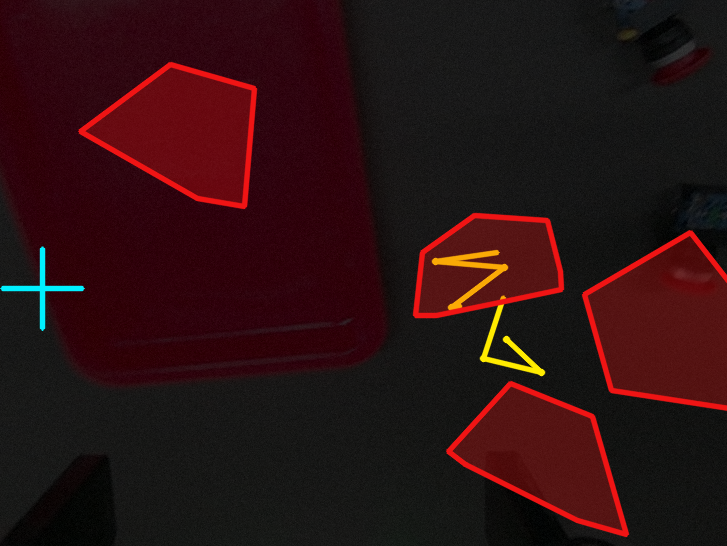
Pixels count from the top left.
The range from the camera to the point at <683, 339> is 52 cm.
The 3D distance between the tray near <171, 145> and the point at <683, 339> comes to 43 cm.
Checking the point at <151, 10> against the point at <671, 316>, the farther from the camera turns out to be the point at <671, 316>.
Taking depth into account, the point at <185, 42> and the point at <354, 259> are 20 cm apart.
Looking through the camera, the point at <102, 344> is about 54 cm away.
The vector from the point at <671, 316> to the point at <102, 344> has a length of 47 cm.
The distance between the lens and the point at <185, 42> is 44 cm.
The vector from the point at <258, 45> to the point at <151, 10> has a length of 8 cm.
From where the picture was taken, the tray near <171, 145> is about 48 cm away.
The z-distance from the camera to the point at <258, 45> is 44 cm.
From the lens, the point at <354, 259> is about 50 cm away.
